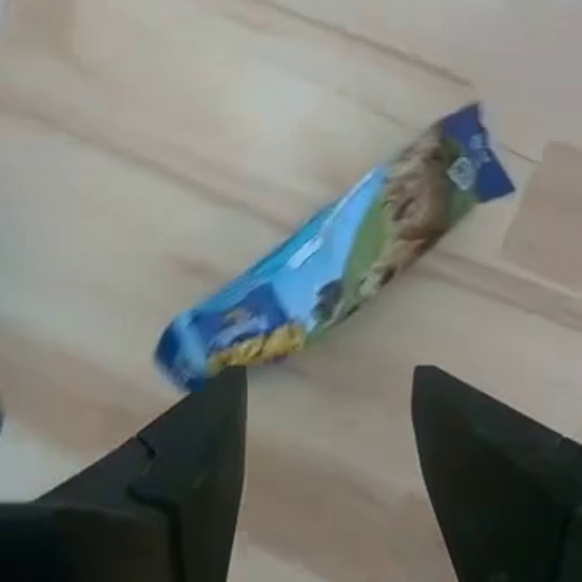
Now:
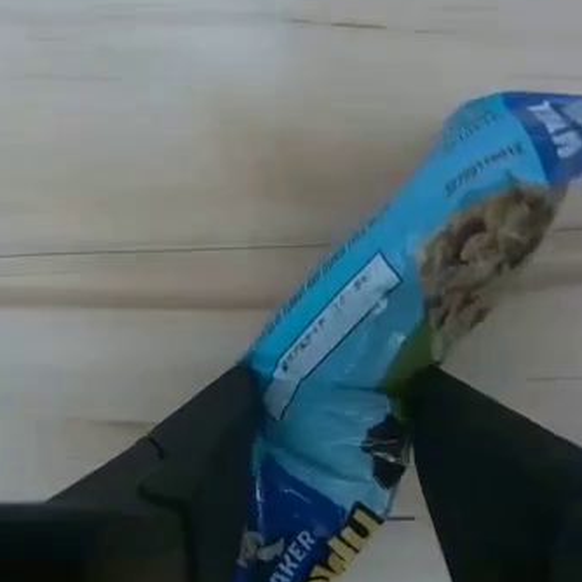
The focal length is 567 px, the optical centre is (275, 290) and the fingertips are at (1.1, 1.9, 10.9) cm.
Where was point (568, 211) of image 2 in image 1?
[450, 240]
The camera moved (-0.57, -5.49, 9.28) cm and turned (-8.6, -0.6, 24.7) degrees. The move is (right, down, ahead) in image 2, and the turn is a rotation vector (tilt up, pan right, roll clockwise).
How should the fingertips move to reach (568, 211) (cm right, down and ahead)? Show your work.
Same point in image 1: (450, 240)
Lens distortion: small
With the camera's turn undone = (450, 240) rotated by (8.6, 0.6, -24.7) degrees = (406, 81)
Shift in x = 406 - 568 = -162 px
Pixels from centre = 406 - 275 = 131 px
Depth = (focal length * move right - pixels from centre * move ahead) / shift = (567 * (-0.57) - 131 * 9.28) / (-162) = (-323.19 - 1215.68) / (-162) = -1538.87 / (-162) = 9.5 cm
Right of the camera = (x - centre x) * depth / focal length = (568 - 275) * 9.5 / 567 = 4.9 cm
Down from the camera = (y - centre y) * depth / focal length = (211 - 290) * 9.5 / 567 = -1.3 cm
From the fingertips = (right, down, depth) - fingertips = (4.9, -1.3, 9.5) - (1.1, 1.9, 10.9) = (3.8, -3.2, -1.4) cm
Would closing now pinch that exact spot? no
